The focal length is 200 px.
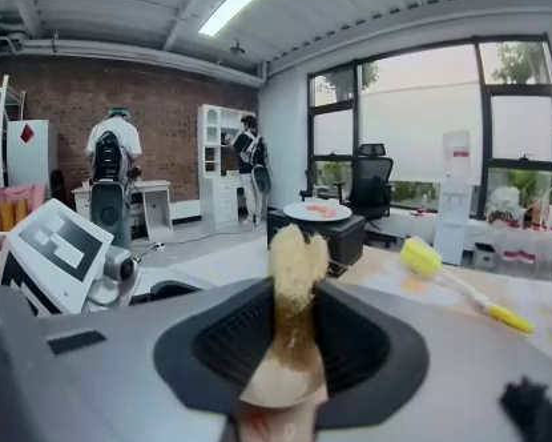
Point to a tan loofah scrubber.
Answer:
(298, 270)

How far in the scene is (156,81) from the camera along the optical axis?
2.432 meters

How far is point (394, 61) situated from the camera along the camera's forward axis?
1.920 metres

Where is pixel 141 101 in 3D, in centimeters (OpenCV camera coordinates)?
(-208.5, -167.6, 240.8)

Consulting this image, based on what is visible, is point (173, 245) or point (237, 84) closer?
point (173, 245)

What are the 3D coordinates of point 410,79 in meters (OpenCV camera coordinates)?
(1.775, -1.823, 1.866)

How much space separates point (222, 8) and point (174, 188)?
104.02 inches

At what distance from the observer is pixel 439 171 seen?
198.5cm

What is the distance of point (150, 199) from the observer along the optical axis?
2.664 meters

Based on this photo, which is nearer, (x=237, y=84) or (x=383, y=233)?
(x=383, y=233)

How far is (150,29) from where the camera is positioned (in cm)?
182.6

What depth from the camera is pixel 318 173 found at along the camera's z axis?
3.366 metres

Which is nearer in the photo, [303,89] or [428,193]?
[428,193]

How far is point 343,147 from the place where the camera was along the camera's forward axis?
2.860 m

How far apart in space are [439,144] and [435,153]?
130 mm

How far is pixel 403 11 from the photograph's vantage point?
1275mm

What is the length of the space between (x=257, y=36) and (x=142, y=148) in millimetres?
2431

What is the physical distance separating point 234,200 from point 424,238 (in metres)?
2.725
